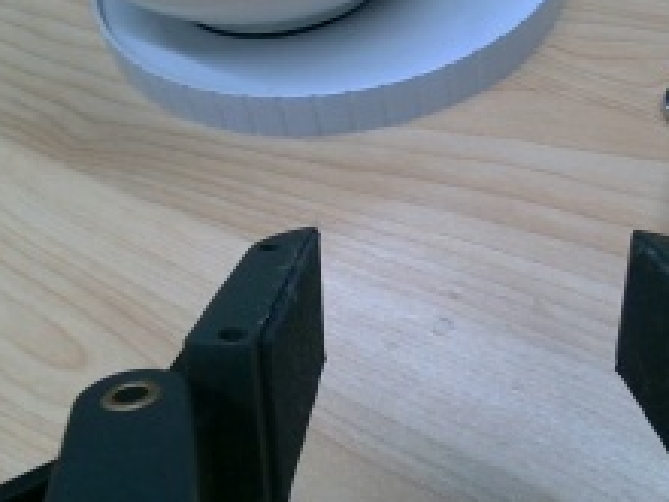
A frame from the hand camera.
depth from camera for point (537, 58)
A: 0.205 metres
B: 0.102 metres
A
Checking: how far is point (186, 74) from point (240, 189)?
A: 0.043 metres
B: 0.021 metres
A
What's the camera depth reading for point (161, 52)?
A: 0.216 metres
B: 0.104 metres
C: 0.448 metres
A
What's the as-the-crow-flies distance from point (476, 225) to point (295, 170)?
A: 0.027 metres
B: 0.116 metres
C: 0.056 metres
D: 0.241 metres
C
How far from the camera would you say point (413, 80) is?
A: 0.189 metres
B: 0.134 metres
A
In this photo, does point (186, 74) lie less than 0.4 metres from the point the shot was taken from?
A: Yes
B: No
A
